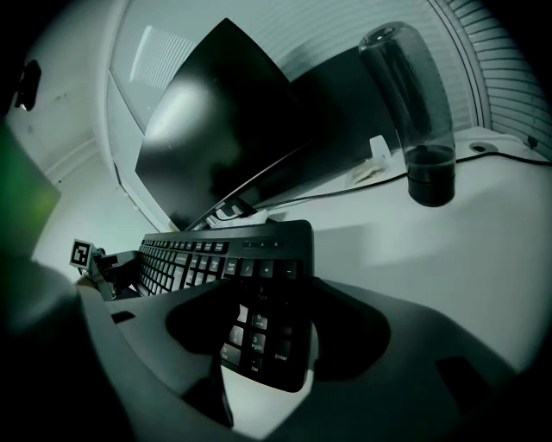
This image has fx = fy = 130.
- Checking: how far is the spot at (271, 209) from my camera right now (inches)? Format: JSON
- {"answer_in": 16.1}
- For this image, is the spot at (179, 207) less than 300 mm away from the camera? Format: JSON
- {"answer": false}
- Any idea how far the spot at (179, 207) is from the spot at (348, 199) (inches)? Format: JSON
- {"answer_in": 20.4}
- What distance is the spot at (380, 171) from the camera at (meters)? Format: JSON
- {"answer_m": 0.213}
